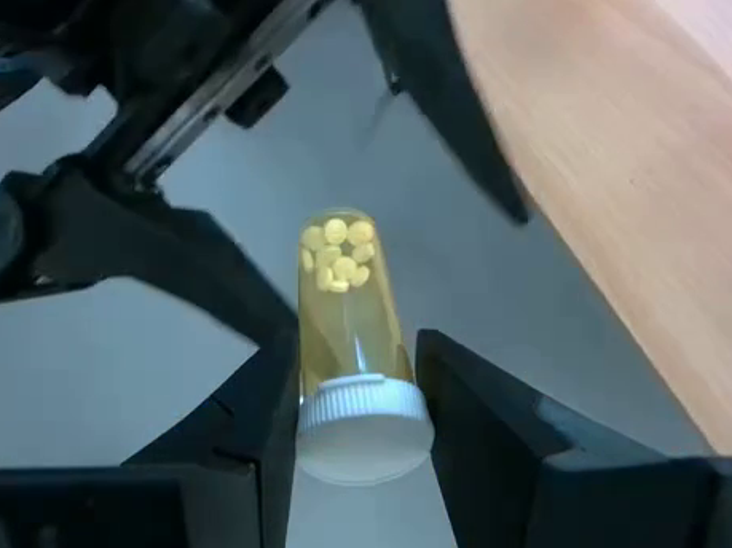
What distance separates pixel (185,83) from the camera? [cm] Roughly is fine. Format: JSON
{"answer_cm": 13}
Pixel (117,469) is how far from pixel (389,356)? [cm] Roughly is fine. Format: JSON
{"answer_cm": 7}
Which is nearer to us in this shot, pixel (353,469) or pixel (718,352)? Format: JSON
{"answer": "pixel (353,469)"}
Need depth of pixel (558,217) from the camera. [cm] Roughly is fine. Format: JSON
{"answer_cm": 27}
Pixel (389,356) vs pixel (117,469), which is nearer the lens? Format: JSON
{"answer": "pixel (117,469)"}
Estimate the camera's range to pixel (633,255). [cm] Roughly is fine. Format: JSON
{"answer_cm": 26}
